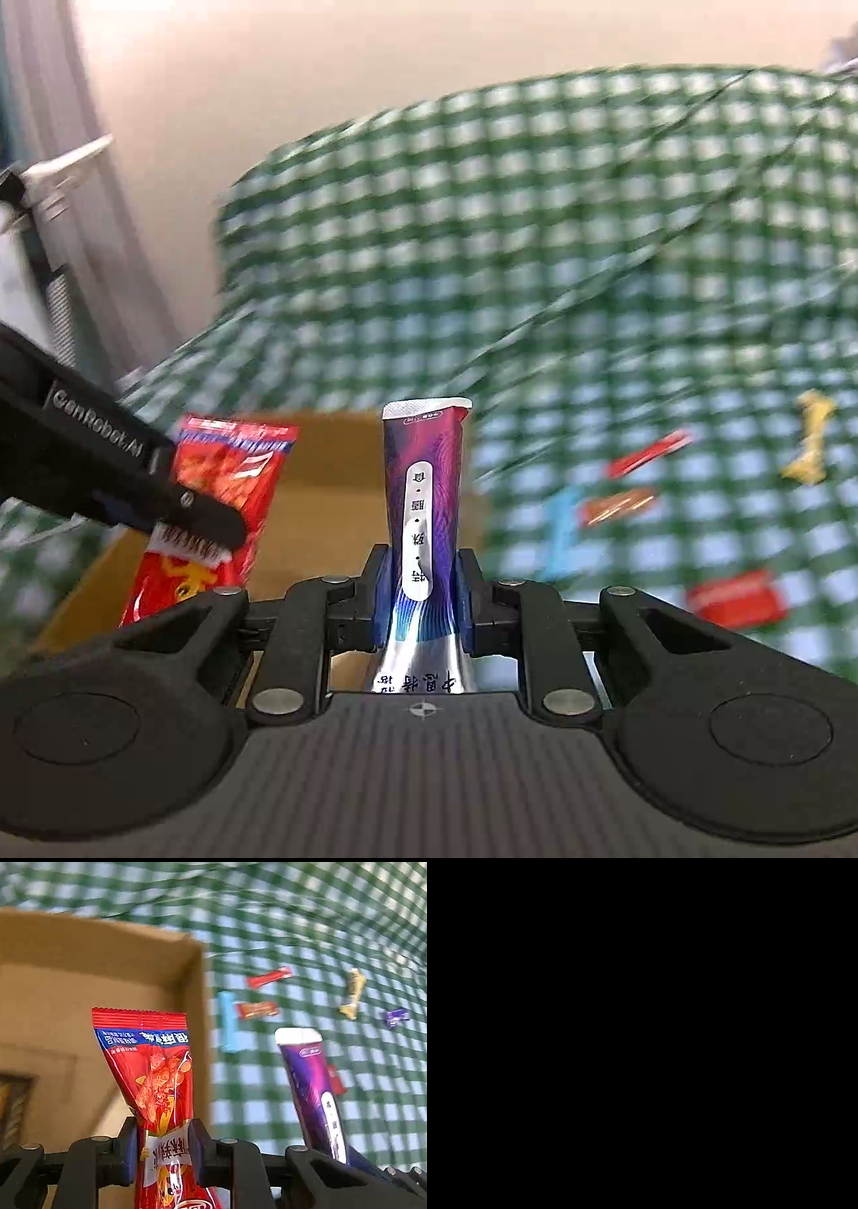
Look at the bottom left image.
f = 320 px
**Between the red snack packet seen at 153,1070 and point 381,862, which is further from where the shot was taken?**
point 381,862

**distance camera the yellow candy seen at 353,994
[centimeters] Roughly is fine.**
around 61 cm

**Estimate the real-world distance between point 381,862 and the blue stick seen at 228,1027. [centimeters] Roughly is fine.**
around 60 cm

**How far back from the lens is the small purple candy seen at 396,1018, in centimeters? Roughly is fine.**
around 65 cm

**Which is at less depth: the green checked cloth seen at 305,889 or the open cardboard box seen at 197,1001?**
the open cardboard box

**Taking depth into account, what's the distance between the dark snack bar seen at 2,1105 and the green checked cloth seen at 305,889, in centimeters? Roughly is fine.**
around 71 cm

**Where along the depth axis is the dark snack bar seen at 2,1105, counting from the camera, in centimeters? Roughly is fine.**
around 28 cm

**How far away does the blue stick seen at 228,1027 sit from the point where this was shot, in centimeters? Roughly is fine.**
around 50 cm

